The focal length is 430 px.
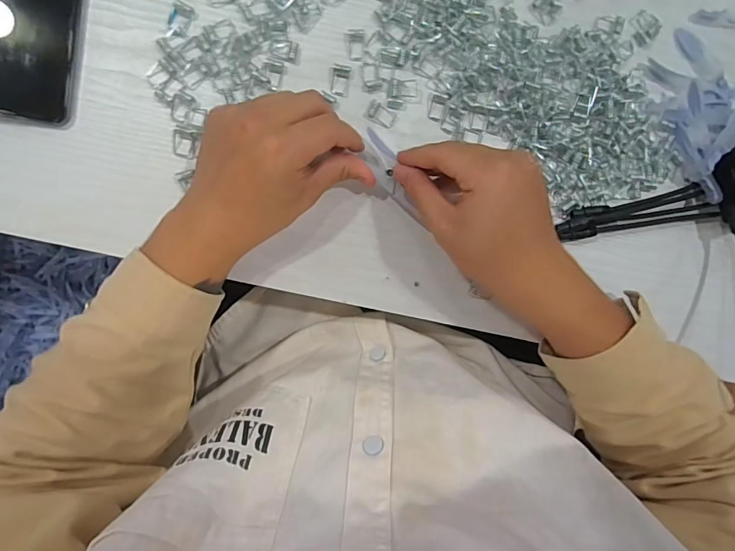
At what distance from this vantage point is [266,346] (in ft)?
1.482

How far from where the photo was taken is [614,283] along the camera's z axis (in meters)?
0.374

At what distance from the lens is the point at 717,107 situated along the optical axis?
362mm

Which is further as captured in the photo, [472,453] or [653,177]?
[653,177]

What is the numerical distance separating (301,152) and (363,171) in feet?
0.199

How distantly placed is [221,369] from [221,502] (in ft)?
0.649

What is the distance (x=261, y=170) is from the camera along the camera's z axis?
0.290m

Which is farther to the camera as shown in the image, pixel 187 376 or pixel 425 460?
pixel 187 376

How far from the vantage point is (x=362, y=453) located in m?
0.324

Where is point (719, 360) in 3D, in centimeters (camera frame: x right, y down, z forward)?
(33.3, 8.0, 38.5)

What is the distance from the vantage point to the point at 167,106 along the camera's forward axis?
361mm

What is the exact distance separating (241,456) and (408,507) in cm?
12.1

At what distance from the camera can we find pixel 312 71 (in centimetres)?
36.5

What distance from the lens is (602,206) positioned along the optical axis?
36.5 cm

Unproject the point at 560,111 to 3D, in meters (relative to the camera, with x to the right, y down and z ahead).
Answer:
(0.166, -0.141, 0.360)

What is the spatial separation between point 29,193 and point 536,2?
45.0 cm

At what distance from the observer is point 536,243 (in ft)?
0.954

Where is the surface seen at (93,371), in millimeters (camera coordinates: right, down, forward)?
(-193, 68, 323)

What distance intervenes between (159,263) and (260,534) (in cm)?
19.4

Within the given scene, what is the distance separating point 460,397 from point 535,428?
0.067m

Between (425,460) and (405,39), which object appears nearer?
(425,460)
